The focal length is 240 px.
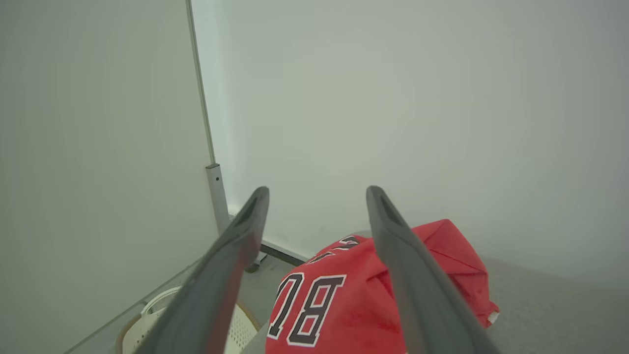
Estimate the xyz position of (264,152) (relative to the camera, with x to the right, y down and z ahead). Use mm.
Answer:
(-161, -116, 774)

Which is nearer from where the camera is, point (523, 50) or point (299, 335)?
point (299, 335)

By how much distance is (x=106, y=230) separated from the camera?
53.7 centimetres

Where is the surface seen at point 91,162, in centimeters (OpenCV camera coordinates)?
(-47.7, -5.5, 49.0)

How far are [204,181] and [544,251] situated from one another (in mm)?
859

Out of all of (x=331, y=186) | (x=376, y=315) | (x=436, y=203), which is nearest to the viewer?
(x=376, y=315)

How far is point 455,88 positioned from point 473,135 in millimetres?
103

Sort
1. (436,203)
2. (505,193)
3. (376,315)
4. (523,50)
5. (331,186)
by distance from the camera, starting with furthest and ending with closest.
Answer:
(331,186)
(436,203)
(505,193)
(523,50)
(376,315)

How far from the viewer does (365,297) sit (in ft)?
0.64

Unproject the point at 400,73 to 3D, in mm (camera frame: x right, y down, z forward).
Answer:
(190, -250, 512)

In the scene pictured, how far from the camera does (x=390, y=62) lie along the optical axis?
0.52m

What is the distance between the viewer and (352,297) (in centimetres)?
20.0

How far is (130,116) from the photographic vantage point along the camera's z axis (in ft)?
1.75

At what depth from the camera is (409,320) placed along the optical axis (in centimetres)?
6.6

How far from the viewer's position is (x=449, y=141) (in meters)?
0.50

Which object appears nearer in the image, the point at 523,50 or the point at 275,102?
the point at 523,50

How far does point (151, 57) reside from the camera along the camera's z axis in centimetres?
53.9

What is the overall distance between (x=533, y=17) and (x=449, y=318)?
571 millimetres

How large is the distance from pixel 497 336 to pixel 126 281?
0.77 meters

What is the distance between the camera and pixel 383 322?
0.620ft

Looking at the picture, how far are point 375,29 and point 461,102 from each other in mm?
241

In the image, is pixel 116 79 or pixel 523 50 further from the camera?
pixel 116 79

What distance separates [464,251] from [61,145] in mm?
708
